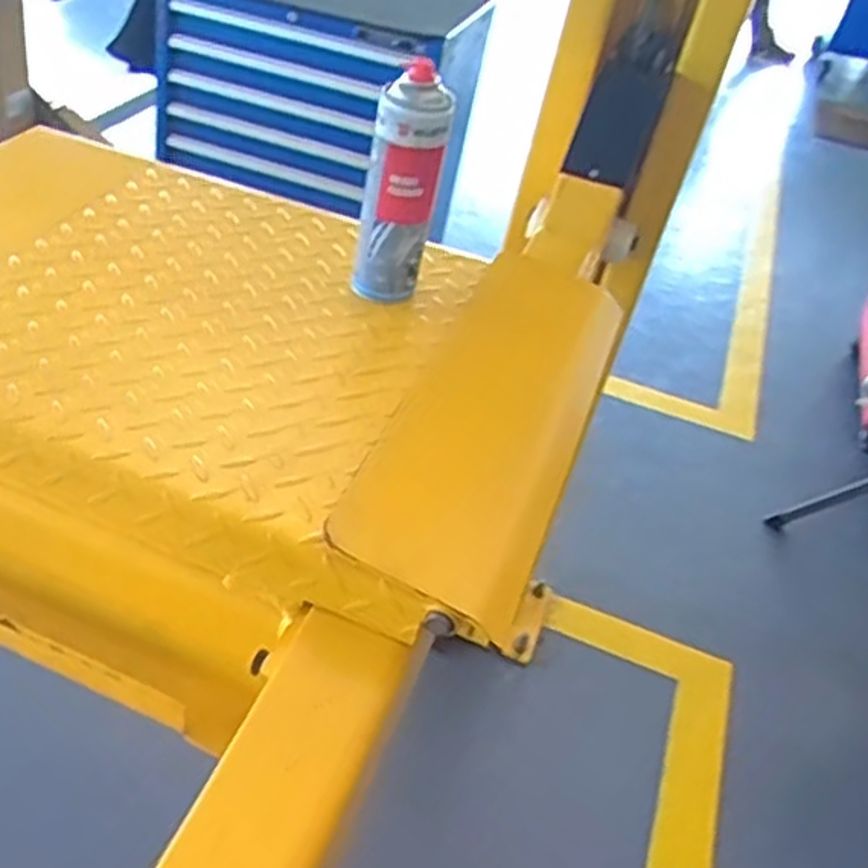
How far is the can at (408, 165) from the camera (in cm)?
84.7
